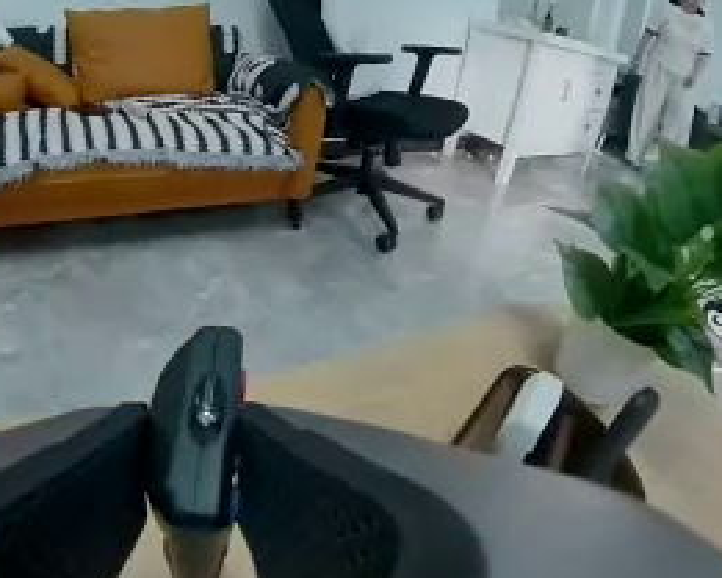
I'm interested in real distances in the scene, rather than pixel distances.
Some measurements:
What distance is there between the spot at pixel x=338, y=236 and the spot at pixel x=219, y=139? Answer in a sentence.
It's about 23.4 inches.
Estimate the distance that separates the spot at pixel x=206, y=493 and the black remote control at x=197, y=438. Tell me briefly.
0.5 inches or so.
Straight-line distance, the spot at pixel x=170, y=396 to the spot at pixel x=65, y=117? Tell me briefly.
Around 49.7 inches.
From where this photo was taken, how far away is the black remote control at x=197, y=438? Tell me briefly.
Around 3.8 inches.
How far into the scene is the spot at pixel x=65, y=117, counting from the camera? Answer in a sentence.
The spot at pixel x=65, y=117 sits about 36.7 inches away.
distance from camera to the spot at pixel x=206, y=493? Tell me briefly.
3.5 inches from the camera.
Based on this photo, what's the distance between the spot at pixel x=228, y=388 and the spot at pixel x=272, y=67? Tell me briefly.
About 53.5 inches apart.
